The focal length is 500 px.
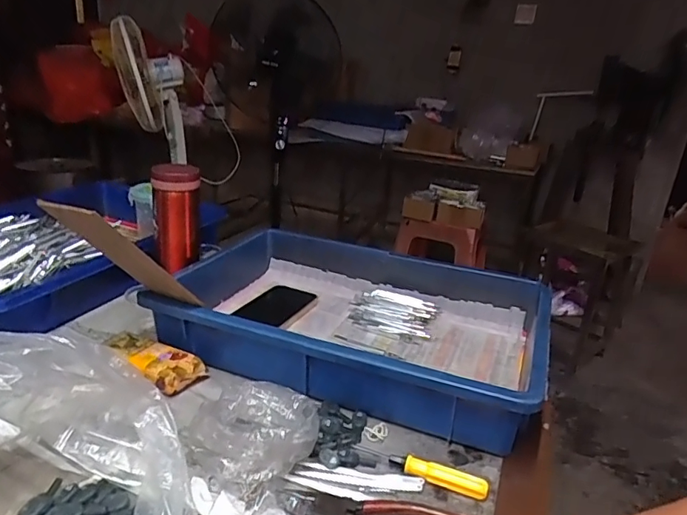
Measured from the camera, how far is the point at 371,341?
24.47 inches

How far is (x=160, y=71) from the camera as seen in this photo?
5.710 ft

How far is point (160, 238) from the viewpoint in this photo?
26.15 inches

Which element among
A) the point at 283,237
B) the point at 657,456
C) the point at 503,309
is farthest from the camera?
the point at 657,456

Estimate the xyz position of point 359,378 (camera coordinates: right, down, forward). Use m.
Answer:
(0.015, 0.114, 0.473)

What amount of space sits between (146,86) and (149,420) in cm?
163.0

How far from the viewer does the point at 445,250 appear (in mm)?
1814

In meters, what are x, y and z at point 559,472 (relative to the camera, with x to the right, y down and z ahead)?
(0.546, 0.543, 1.272)

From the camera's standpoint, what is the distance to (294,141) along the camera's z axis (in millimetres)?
2045

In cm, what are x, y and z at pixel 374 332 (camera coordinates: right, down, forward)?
(3.9, 9.5, 63.8)

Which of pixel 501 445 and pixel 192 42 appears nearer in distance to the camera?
pixel 501 445

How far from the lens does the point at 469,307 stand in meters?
0.684

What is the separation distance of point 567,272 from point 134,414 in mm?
1833

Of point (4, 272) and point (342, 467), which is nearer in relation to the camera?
point (342, 467)

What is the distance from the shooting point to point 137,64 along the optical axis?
5.479 feet

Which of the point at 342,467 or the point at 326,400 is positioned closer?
the point at 342,467

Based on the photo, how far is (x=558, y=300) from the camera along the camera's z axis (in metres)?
1.954

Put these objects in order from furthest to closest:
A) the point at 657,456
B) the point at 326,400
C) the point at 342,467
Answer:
1. the point at 657,456
2. the point at 326,400
3. the point at 342,467

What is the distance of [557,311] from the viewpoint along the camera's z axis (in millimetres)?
1980

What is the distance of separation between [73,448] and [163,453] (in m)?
0.077

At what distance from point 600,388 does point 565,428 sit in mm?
228

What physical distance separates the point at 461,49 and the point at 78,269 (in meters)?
1.695

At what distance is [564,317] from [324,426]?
5.779 feet
